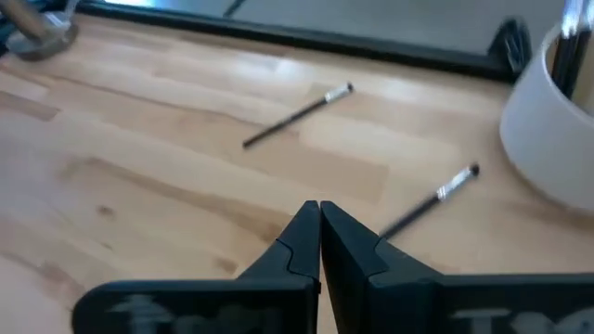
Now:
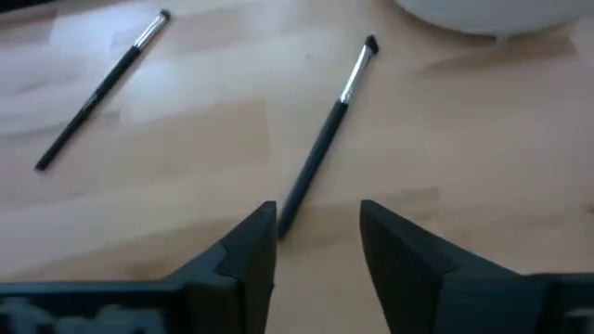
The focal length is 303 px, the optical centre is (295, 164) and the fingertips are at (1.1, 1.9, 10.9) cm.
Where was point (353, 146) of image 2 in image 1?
[431, 225]
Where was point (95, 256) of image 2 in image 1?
[255, 209]
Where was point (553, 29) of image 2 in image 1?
out of view
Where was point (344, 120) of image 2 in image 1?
[432, 207]
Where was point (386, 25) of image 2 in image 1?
[490, 162]
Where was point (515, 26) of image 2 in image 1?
[582, 206]
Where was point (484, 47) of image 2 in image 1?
[555, 209]
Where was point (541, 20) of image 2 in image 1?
out of view
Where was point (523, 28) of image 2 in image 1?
[588, 211]
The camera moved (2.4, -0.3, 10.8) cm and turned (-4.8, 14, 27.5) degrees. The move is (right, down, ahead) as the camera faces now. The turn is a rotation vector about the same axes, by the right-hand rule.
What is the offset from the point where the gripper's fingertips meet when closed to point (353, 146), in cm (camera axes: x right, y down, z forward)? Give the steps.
Same point in image 1: (431, 225)
Lens distortion: small
Corrected for the turn = (431, 225) rotated by (4.8, -14, -27.5) degrees = (357, 149)
Disparity in x = 357 - 353 = 4 px, too small to triangulate
Estimated depth ≈ 16.4 cm
Right of the camera = (x - centre x) * depth / focal length = (353 - 295) * 16.4 / 303 = 3.1 cm
Down from the camera = (y - centre y) * depth / focal length = (146 - 164) * 16.4 / 303 = -1.0 cm
Offset = (right, down, depth) - fingertips = (3.1, -1.0, 16.4) - (1.1, 1.9, 10.9) = (2.0, -2.9, 5.5) cm
Between the fingers? no
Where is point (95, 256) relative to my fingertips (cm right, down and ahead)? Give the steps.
Same point in image 1: (255, 209)
Lens distortion: small
Corrected for the turn = (255, 209) rotated by (4.8, -14, -27.5) degrees = (201, 218)
Disparity in x = 201 - 95 = 106 px
Pixels from centre = 201 - 295 = -94 px
Depth = (focal length * move right - pixels from centre * move ahead) / disparity = (303 * 2.4 - (-94) * 10.8) / 106 = (727.2 - (-1015.2)) / 106 = 1742.4 / 106 = 16.4 cm
Right of the camera = (x - centre x) * depth / focal length = (95 - 295) * 16.4 / 303 = -10.8 cm
Down from the camera = (y - centre y) * depth / focal length = (256 - 164) * 16.4 / 303 = 5.0 cm
Offset = (right, down, depth) - fingertips = (-10.8, 5.0, 16.4) - (1.1, 1.9, 10.9) = (-11.9, 3.1, 5.5) cm
Between the fingers? no
